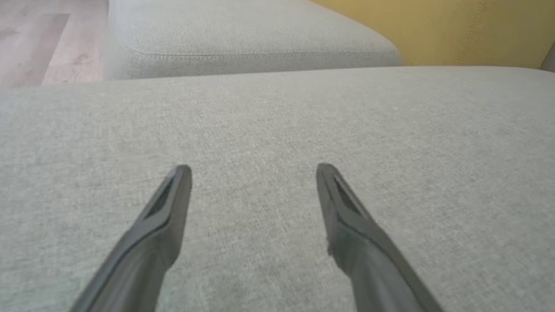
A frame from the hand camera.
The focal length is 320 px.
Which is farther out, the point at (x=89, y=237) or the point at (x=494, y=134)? the point at (x=494, y=134)
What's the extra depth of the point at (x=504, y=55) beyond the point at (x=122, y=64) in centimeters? 18.6 cm
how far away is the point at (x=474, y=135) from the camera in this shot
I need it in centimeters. 22.8 cm
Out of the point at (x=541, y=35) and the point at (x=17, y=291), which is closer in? the point at (x=17, y=291)
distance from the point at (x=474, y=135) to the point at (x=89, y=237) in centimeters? 24.2 cm
